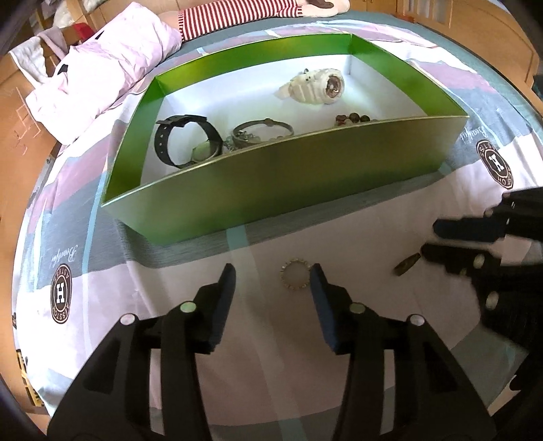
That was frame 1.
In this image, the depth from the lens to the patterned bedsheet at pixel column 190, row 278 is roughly 5.7 inches.
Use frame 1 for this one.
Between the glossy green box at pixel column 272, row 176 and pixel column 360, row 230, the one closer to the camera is the glossy green box at pixel column 272, row 176.
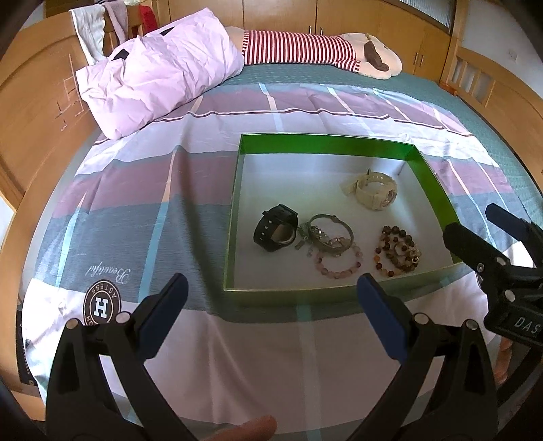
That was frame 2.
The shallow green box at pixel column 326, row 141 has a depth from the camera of 10.7 inches.
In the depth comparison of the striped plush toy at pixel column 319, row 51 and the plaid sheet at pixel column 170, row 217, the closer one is the plaid sheet.
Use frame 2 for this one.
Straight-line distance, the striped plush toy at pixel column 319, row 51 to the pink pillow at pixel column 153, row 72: 27.5 inches.
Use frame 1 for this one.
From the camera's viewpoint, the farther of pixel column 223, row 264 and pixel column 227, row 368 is pixel column 223, row 264.
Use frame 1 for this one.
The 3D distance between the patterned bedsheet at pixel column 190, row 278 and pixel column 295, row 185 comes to 4.0 inches.
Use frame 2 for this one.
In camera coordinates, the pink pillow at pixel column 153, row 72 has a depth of 14.8 inches.
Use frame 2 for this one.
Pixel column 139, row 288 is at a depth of 8.3 inches.
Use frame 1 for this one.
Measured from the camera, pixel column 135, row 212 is 4.4 inches away.
